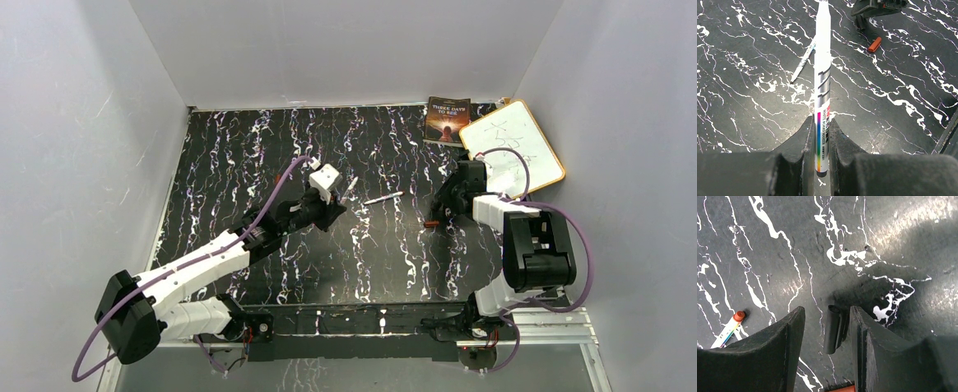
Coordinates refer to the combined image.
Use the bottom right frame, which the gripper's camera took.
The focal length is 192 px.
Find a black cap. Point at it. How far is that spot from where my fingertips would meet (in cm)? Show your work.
Where the fingertips would meet: pixel (826, 310), depth: about 14.9 cm
Black cap: pixel (834, 328), depth: about 15.5 cm
Ahead = object depth - fingertip depth = 15.5 - 14.9 = 0.6 cm
Right of the fingertips: about 0.6 cm
Down from the fingertips: about 1.5 cm
Distance = sqrt(ahead^2 + right^2 + down^2) = sqrt(0.6^2 + 0.6^2 + 1.5^2) = 1.7 cm
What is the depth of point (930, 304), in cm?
13.0
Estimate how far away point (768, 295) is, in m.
0.186
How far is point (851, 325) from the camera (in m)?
0.150
